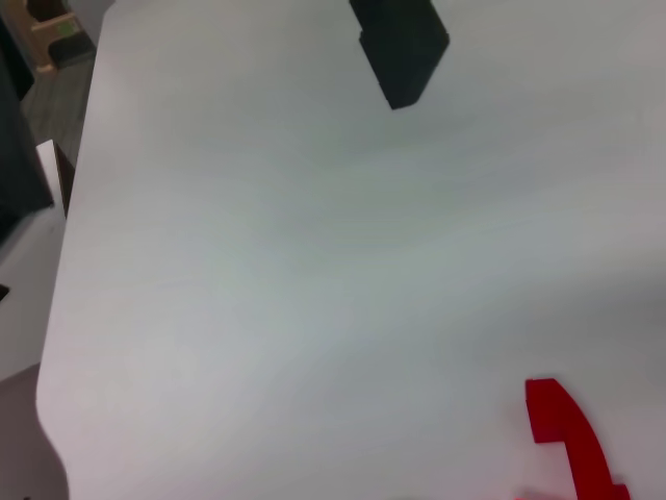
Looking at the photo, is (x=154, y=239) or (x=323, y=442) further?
(x=154, y=239)

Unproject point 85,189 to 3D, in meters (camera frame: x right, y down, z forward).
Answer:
(-0.151, -0.038, 0.378)

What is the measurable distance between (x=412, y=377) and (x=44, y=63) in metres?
2.253

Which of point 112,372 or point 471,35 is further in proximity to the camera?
point 471,35

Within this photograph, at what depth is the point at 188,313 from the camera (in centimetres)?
29.2

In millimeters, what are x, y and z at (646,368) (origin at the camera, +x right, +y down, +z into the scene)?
(105, 39, 218)

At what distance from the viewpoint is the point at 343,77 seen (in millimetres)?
379

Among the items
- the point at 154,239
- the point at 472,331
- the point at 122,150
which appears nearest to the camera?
the point at 472,331

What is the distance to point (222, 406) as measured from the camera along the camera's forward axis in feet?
0.835

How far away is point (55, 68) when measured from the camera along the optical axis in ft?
7.013

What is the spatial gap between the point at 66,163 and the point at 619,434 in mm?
779

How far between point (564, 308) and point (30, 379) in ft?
1.684

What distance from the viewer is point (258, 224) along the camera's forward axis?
0.317 metres

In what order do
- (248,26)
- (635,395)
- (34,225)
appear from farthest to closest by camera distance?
(34,225)
(248,26)
(635,395)

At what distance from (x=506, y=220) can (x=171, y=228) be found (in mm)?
172

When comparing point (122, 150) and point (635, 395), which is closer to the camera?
point (635, 395)

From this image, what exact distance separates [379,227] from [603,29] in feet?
0.556

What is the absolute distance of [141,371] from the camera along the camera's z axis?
0.912 feet

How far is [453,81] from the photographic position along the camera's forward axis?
0.347 meters

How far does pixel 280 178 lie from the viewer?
0.336m

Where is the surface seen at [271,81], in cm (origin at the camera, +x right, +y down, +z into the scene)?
(-4.3, -10.8, 39.8)

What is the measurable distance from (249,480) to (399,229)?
0.126 meters

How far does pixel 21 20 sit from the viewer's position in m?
2.038
